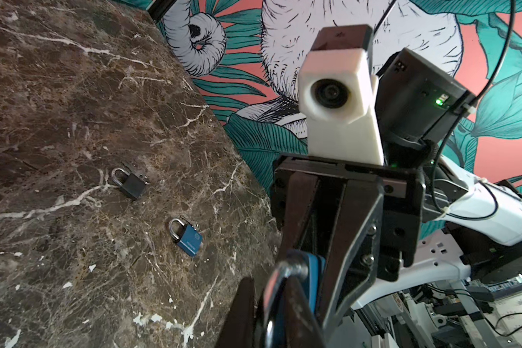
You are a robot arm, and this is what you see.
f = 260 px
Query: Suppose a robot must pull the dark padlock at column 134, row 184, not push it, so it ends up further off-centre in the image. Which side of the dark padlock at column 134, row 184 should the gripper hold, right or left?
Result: left
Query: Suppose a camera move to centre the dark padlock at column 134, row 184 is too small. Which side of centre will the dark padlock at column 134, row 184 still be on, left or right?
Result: left
